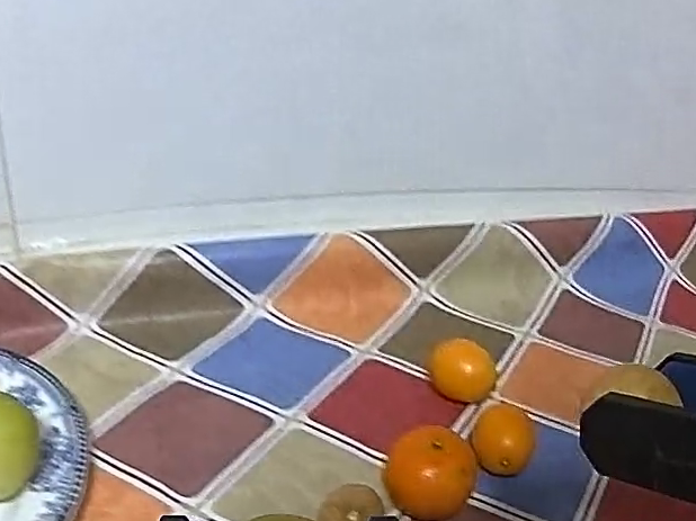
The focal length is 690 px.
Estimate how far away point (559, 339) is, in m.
0.416
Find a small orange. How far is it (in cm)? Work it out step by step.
Pixel: (431, 472)
Opposite edges: (389, 452), (470, 493)
Size in the image = √((470 − 389)² + (493 − 452)²) = 91 px
Physical size ≈ 3.9 cm
Distance = focal length × physical size / size in the image = 690 × 3.9 / 91 = 29.6 cm
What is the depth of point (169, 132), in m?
0.396
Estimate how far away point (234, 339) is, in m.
0.410
